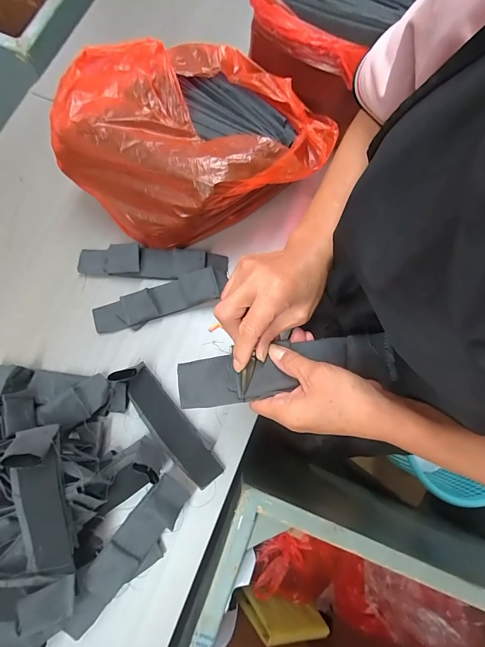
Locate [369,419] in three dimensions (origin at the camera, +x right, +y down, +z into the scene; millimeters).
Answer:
(92, 69, 231)

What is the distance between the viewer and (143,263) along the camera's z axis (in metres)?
0.500

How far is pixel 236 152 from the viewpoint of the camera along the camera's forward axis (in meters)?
0.386

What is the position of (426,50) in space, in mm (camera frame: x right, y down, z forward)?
(118, -174, 204)

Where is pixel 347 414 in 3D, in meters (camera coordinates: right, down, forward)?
(0.077, 0.067, 0.234)

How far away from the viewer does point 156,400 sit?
46.5 cm

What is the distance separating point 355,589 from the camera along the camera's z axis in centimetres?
111.3

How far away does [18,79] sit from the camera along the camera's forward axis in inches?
45.40

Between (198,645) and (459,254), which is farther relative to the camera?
(198,645)

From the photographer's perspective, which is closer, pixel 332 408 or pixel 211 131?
pixel 332 408

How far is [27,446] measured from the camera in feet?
1.115

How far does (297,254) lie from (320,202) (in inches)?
2.88

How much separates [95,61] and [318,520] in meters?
0.665

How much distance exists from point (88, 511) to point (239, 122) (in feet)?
1.749

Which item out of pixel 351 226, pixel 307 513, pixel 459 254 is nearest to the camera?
pixel 459 254

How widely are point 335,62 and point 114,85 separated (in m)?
0.282

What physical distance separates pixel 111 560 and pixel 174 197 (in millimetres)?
454

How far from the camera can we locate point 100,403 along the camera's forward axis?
17.41 inches

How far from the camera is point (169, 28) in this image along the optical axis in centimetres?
70.6

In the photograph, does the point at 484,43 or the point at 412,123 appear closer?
the point at 484,43

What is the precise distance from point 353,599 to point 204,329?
3.903ft

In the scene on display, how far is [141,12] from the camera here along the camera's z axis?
670 millimetres

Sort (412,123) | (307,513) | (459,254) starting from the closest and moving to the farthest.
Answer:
(459,254), (412,123), (307,513)
